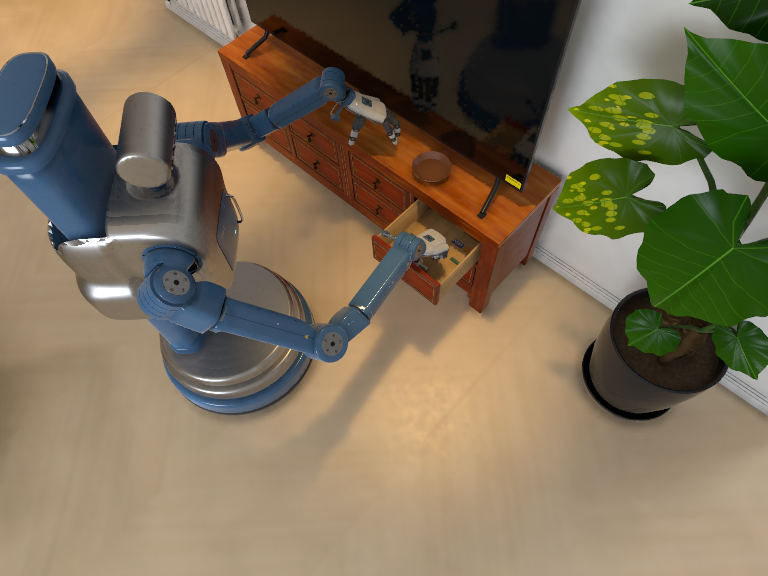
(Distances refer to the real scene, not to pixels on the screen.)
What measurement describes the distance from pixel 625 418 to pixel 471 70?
1.409m

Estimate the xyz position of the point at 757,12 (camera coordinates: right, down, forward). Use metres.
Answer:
(0.701, -0.517, 1.006)

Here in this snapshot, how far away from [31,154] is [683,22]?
1.547 metres

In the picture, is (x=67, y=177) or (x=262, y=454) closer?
(x=67, y=177)

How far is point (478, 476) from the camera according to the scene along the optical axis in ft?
6.635

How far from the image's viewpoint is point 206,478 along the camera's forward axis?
80.91 inches

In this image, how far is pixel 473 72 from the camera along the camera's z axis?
5.360 feet

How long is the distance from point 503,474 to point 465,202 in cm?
102.9

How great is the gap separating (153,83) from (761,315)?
3184 millimetres

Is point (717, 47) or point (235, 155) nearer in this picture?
point (717, 47)

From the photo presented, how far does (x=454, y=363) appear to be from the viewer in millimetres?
2241

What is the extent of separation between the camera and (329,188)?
2.587 m

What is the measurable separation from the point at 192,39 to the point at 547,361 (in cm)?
283.5

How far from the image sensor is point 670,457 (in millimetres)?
2030

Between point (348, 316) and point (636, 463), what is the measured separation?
127.8 cm

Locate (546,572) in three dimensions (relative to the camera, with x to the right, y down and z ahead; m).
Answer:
(0.564, 0.988, 1.862)

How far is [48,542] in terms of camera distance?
1967 mm

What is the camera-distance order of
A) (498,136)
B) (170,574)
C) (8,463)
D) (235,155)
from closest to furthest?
1. (498,136)
2. (170,574)
3. (8,463)
4. (235,155)

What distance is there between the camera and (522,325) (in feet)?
7.586

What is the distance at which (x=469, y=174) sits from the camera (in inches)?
79.31

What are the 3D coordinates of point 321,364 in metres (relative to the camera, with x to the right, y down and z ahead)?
(-0.263, 0.322, 2.260)

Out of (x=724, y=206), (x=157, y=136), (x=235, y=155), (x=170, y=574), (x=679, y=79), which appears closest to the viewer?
(x=724, y=206)

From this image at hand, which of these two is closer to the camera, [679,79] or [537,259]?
[679,79]
